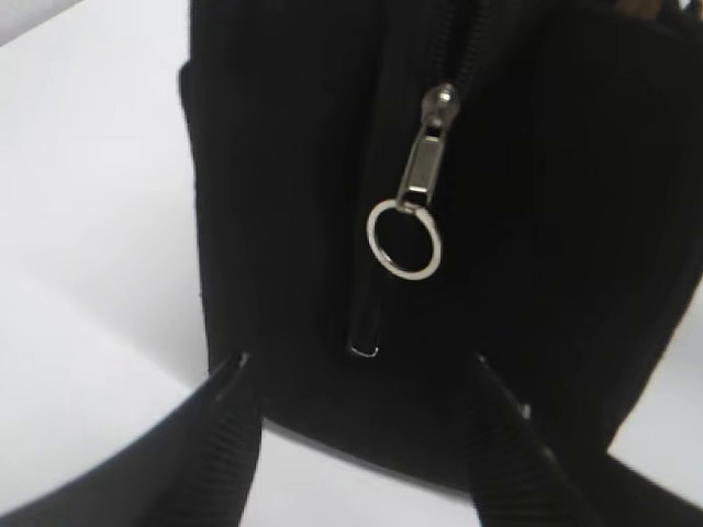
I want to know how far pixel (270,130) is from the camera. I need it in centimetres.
About 13.2 cm.

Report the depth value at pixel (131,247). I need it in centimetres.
About 28.0 cm.

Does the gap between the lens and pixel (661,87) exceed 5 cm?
Yes.

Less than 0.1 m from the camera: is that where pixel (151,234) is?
No.

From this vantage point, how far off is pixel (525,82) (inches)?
About 4.4 in.

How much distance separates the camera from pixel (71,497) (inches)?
About 2.6 in.

